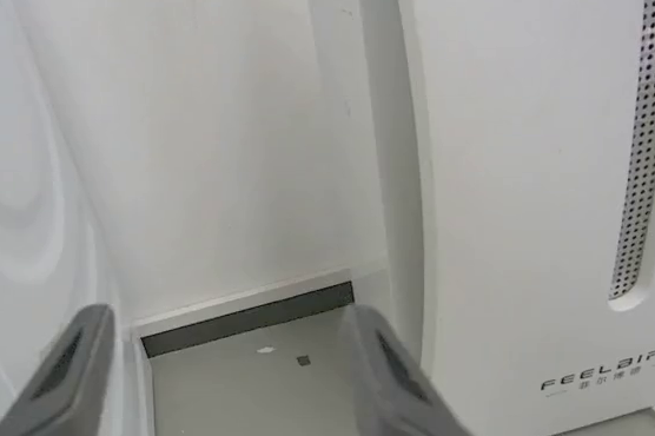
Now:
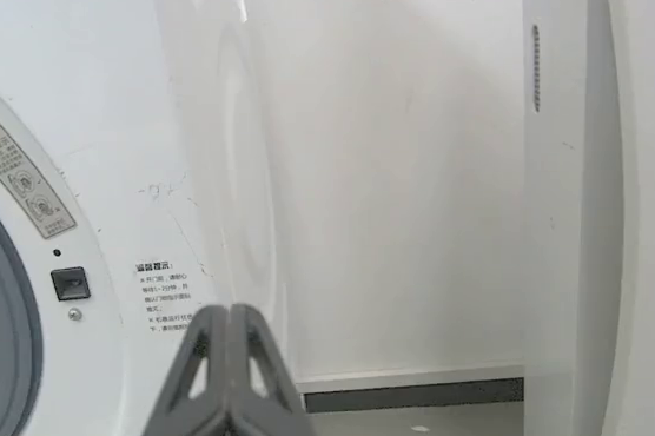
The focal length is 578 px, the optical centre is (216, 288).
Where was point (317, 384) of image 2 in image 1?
[154, 325]
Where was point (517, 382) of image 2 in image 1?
[347, 286]
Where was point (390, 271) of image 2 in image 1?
[207, 191]
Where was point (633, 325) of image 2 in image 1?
[436, 208]
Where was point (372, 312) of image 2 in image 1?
[197, 239]
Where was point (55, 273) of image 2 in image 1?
out of view
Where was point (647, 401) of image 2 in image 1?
[462, 287]
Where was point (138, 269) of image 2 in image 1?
out of view
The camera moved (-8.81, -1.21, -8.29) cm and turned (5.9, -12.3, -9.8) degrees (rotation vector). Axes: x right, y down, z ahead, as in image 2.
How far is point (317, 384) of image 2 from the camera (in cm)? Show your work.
Same point in image 1: (154, 325)
Lens distortion: small
Corrected for the turn = (154, 325) rotated by (-5.9, 12.3, 9.8) degrees = (267, 385)
Parallax in x = 267 - 317 = -50 px
Pixels from centre = 267 - 216 = 51 px
Depth = (focal length × move right - pixels from centre × move ahead) / parallax = (578 × (-8.81) - 51 × (-8.29)) / (-50) = (-5092.18 - (-422.79)) / (-50) = -4669.39 / (-50) = 93.4 cm
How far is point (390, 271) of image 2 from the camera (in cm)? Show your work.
Same point in image 1: (207, 191)
Lens distortion: small
Corrected for the turn = (207, 191) rotated by (-5.9, 12.3, 9.8) degrees = (343, 260)
Parallax in x = 343 - 390 = -47 px
Pixels from centre = 343 - 216 = 127 px
Depth = (focal length × move right - pixels from centre × move ahead) / parallax = (578 × (-8.81) - 127 × (-8.29)) / (-47) = (-5092.18 - (-1052.83)) / (-47) = -4039.35 / (-47) = 85.9 cm
